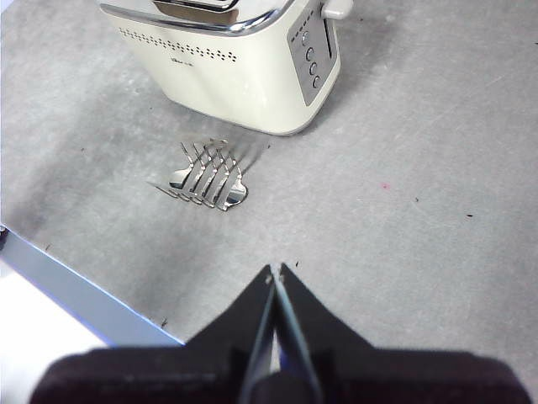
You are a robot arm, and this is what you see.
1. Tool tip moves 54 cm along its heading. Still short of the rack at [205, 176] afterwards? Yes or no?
No.
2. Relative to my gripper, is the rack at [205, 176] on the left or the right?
left
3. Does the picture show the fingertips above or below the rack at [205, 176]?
Below.
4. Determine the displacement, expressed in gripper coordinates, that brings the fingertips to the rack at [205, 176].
Left 9.2 cm, down 7.8 cm, forward 37.2 cm.
